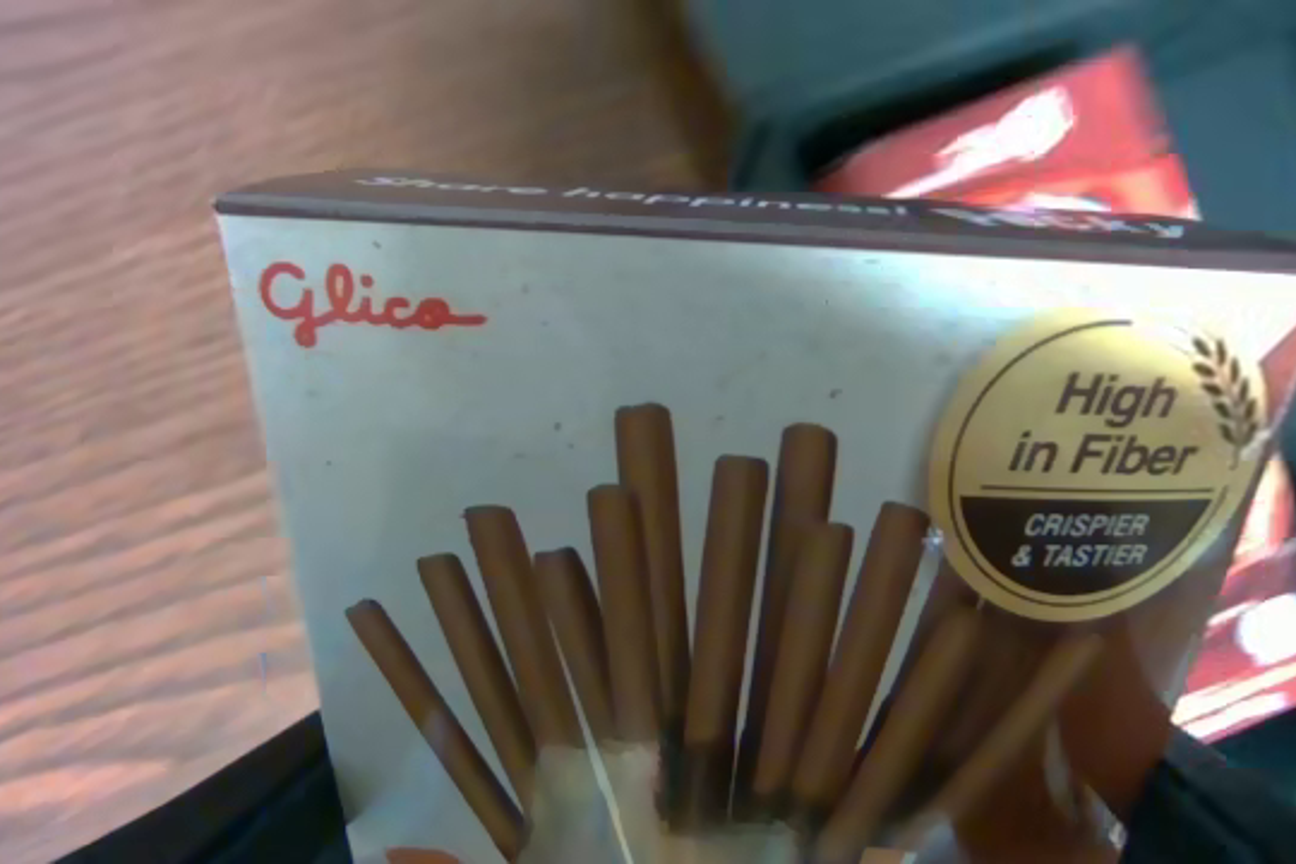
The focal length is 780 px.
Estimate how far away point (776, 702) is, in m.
0.07
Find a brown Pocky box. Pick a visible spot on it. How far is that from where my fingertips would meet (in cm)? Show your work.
Where the fingertips would meet: pixel (725, 708), depth ≈ 9.5 cm
Brown Pocky box: pixel (766, 471), depth ≈ 6.0 cm
Forward = object depth − fingertip depth = 6.0 − 9.5 = -3.5 cm
Right of the fingertips ≈ 0.4 cm
Down from the fingertips ≈ -3.1 cm
Straight-line distance = √(forward² + right² + down²) = √((-3.5)² + 0.4² + (-3.1)²) = 4.7 cm
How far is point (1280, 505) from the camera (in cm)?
15.8
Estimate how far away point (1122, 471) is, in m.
0.06
